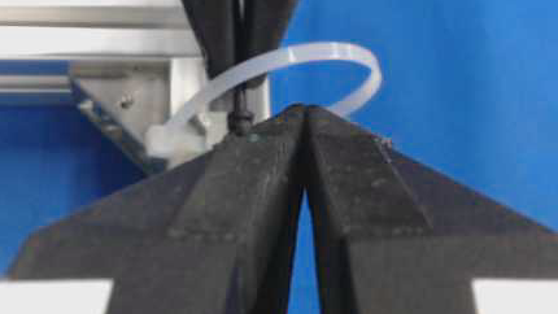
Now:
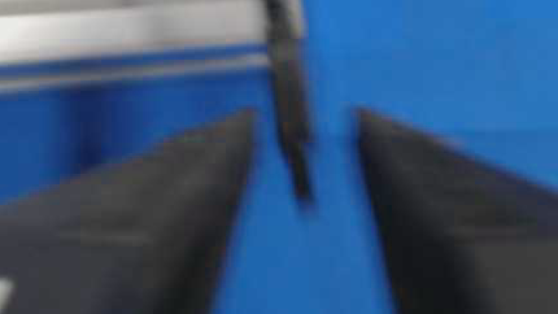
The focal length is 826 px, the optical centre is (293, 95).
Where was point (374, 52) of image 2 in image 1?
out of view
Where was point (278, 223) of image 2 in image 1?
out of view
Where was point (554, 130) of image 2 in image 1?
out of view
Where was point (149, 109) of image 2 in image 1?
out of view
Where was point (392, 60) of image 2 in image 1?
out of view
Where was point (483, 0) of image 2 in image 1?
out of view
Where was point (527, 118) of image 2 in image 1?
out of view
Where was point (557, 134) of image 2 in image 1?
out of view
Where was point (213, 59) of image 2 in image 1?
out of view
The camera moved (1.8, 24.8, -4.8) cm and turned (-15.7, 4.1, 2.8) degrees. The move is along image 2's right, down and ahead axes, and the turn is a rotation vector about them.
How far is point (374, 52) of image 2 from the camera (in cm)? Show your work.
Match in image 1: out of view, so can't triangulate
Estimated depth ≈ 24.0 cm
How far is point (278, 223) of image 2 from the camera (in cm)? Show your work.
Match in image 1: out of view, so can't triangulate
Estimated depth ≈ 22.2 cm
